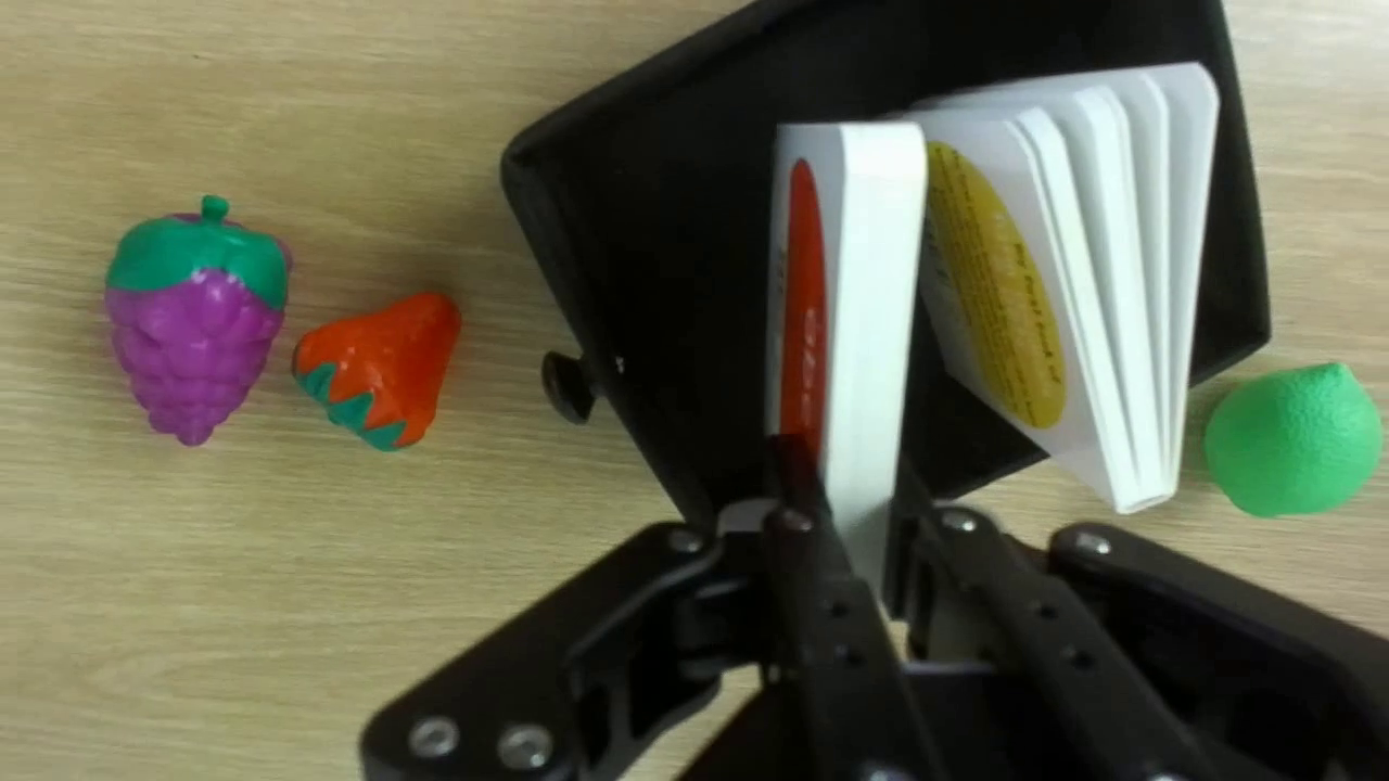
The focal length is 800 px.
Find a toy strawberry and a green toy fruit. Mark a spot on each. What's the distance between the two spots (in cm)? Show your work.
Toy strawberry: pixel (380, 370), depth ≈ 23.1 cm
Green toy fruit: pixel (1291, 439), depth ≈ 26.7 cm
Gap across the image ≈ 29.2 cm
Depth gap = 26.7 − 23.1 = 3.6 cm
Total distance = √(gap across the image² + depth gap²) = √(29.2² + 3.6²) = 29.4 cm
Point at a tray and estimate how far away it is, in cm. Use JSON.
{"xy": [680, 260], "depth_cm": 26.3}
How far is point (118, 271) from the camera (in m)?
0.214
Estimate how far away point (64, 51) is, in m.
0.230
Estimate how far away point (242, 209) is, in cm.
24.9
